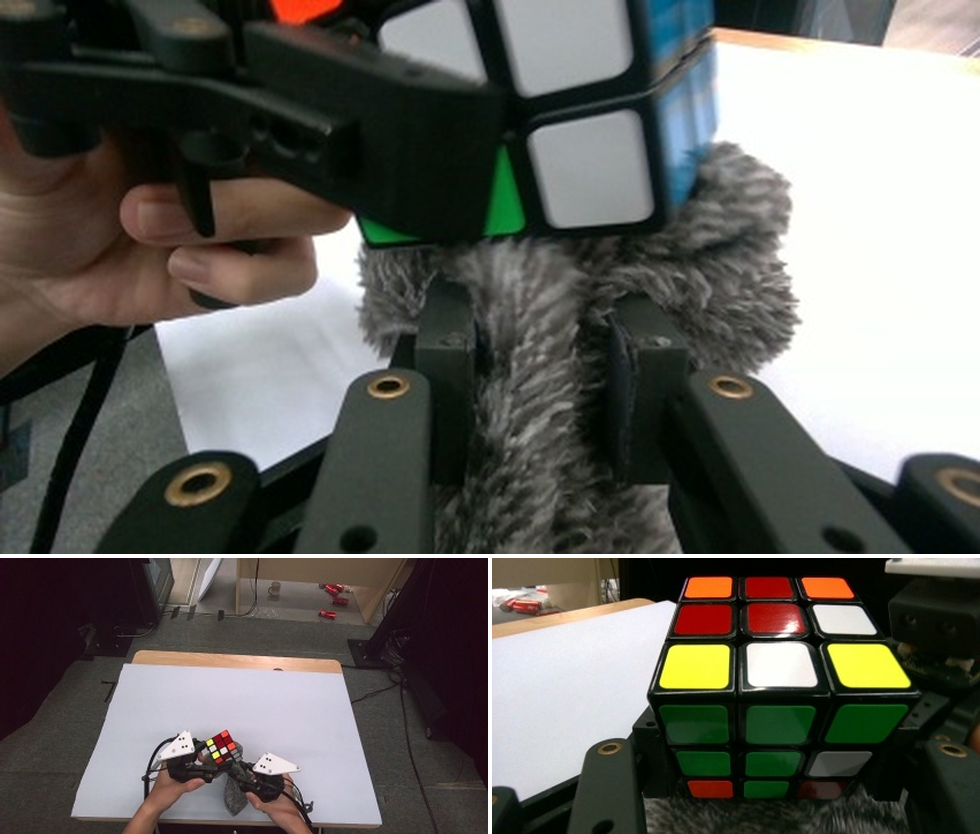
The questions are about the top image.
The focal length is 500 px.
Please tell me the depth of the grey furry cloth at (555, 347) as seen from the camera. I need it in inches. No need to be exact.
About 3 inches.

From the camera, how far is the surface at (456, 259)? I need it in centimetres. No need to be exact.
That's 9 centimetres.

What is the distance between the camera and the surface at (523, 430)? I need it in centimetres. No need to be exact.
About 7 centimetres.

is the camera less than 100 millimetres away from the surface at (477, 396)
Yes.

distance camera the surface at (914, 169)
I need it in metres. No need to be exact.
Looks like 0.28 metres.

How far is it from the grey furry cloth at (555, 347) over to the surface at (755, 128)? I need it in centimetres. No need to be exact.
~33 centimetres

